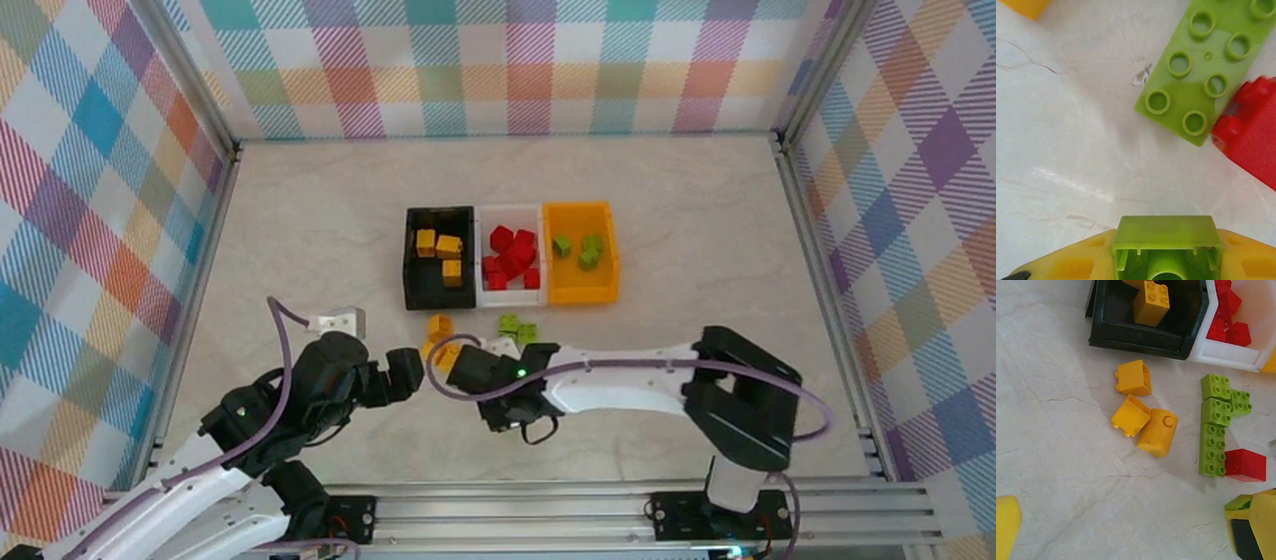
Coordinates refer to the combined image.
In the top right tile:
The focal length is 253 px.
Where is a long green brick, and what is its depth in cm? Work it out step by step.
Pixel: (1217, 58)
Opposite edges: (1176, 30), (1246, 71)
Size in the image = sqrt((1246 - 1176)^2 + (71 - 30)^2) = 81 px
True size: about 3.1 cm
Distance from the camera = focal length * true size / size in the image = 253 * 3.1 / 81 = 9.7 cm
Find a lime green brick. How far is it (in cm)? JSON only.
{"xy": [1167, 241], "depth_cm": 7.3}
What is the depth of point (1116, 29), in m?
0.105
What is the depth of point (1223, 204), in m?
0.114
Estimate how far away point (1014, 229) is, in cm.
12.1
